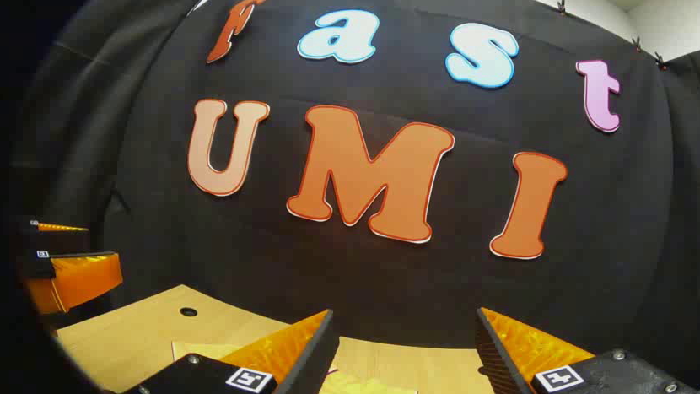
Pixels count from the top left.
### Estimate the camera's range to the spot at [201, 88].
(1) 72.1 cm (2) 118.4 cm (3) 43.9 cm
1

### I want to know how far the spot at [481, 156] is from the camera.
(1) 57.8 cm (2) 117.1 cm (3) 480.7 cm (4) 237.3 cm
1

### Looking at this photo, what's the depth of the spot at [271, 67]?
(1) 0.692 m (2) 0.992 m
1

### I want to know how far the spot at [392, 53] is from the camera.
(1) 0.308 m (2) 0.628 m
2

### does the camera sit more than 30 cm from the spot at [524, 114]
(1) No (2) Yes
2

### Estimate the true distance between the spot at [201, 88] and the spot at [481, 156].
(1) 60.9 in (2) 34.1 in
2

